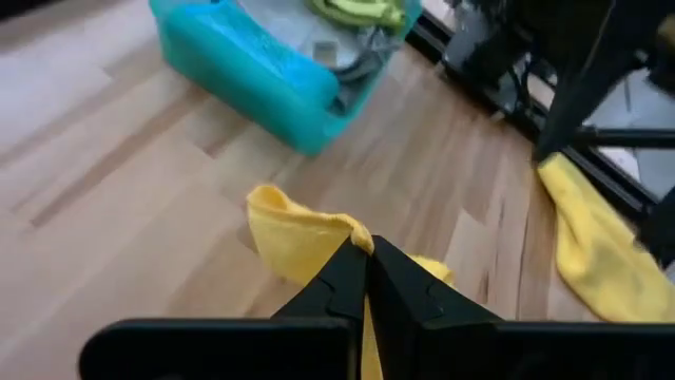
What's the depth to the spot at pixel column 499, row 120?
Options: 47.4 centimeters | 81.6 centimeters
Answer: 47.4 centimeters
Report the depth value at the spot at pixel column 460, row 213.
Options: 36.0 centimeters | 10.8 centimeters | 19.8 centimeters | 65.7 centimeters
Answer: 36.0 centimeters
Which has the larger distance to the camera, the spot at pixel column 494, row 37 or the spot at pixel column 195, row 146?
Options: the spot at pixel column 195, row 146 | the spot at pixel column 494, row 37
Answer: the spot at pixel column 494, row 37
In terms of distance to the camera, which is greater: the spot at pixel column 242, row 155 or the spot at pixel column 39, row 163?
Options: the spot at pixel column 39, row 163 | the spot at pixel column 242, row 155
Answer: the spot at pixel column 242, row 155
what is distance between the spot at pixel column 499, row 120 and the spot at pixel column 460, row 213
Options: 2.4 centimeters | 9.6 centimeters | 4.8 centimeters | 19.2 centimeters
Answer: 19.2 centimeters
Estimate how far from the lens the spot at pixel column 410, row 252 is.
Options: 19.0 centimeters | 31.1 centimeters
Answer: 31.1 centimeters
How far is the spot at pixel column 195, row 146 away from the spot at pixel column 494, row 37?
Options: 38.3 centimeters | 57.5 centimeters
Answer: 38.3 centimeters
